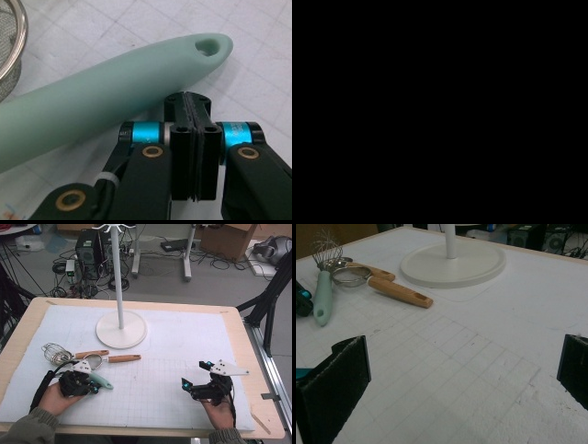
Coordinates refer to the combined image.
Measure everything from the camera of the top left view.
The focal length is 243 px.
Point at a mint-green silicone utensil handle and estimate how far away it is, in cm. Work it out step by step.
Position in the image: (64, 119)
Endpoints: (61, 80), (86, 137)
Size in the image = √((86 - 61)² + (137 - 80)²) = 62 px
Real size ≈ 2.5 cm
Distance from the camera = focal length · real size / size in the image = 243 · 2.5 / 62 = 9.8 cm
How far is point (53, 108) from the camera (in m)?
0.09
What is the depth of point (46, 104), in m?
0.09
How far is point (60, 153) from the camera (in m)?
0.10
